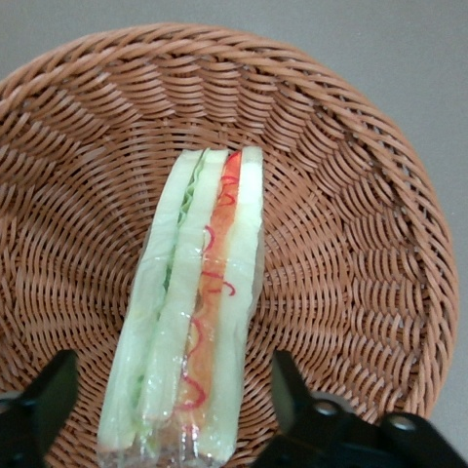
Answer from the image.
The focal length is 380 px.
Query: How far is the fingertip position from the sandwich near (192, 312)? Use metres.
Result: The fingertips are 0.031 metres from the sandwich near (192, 312).
